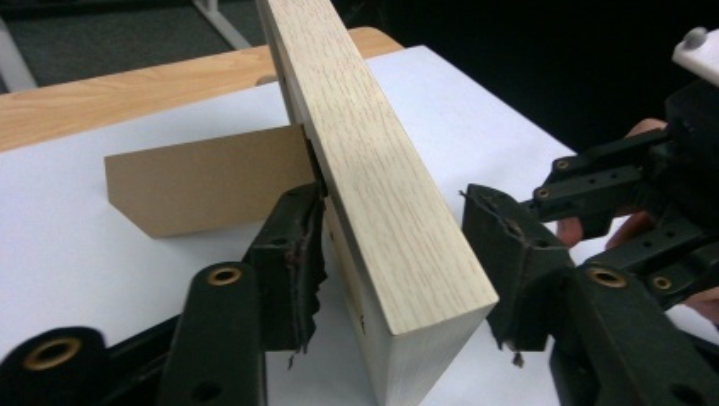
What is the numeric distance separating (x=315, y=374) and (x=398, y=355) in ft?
0.572

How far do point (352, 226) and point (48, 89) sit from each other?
41.9 centimetres

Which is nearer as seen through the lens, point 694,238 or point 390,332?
point 390,332

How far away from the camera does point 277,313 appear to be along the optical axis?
0.075 metres

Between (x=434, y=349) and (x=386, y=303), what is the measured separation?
2.2 cm

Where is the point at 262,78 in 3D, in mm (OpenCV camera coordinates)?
(-117, -150, 444)

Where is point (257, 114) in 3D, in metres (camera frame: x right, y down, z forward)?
(-0.103, -0.089, 0.372)

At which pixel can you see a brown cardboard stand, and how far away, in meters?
(203, 180), 0.237 meters

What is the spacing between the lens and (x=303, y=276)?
3.11 inches

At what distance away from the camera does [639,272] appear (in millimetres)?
156

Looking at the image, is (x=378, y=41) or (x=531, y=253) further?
(x=378, y=41)

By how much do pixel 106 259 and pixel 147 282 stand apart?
1.30 inches

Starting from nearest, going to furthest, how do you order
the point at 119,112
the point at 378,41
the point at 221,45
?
1. the point at 119,112
2. the point at 378,41
3. the point at 221,45

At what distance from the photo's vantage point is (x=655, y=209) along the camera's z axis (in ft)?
0.579

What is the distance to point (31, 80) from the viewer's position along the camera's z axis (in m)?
1.140

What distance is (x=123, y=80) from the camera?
38.3cm

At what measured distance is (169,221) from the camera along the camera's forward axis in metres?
0.251

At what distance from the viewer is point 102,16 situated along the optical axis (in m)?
1.491
